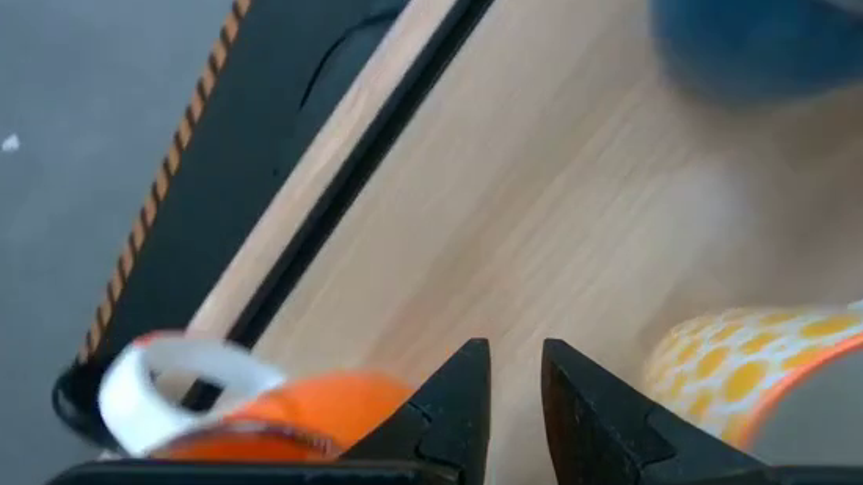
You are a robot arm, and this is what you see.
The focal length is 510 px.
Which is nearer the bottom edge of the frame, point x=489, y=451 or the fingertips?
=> Point x=489, y=451 is nearer the bottom of the frame than the fingertips.
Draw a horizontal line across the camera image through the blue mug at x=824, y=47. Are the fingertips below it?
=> Yes.
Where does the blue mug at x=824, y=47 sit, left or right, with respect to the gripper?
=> Hmm, right.
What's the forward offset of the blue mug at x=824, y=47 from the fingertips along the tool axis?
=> Approx. 4 centimeters.
